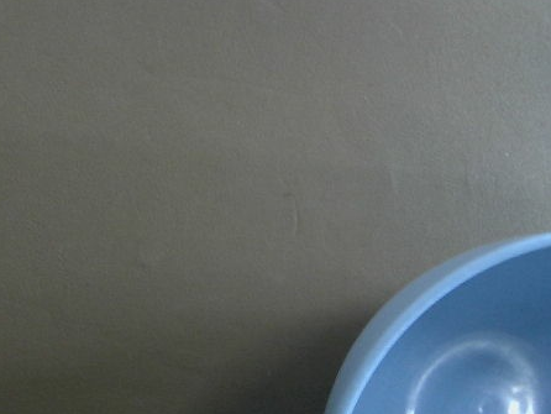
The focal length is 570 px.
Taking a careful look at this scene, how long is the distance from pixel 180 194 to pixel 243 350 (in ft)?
0.179

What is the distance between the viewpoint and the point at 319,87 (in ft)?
0.614

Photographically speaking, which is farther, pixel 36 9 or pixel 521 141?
pixel 521 141

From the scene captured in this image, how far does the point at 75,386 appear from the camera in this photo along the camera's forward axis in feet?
0.602

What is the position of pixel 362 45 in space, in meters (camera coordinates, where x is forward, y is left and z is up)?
(0.188, -0.029, 0.053)

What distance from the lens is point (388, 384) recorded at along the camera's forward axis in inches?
7.27

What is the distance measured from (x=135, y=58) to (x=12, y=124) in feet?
0.141

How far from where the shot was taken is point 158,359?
0.611 ft

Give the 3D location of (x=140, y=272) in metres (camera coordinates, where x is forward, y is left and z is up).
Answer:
(0.184, 0.043, -0.021)

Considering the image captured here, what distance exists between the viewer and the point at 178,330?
0.186 metres

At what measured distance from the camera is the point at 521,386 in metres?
0.192

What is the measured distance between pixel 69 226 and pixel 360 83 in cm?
10.4

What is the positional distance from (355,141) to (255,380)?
0.085 metres

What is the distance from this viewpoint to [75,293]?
182 mm

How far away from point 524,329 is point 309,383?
0.071 meters

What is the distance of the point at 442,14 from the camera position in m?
0.191

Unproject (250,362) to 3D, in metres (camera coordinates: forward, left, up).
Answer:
(0.190, 0.008, -0.051)

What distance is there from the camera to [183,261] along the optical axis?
0.185 metres

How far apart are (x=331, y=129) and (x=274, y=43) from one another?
33 mm
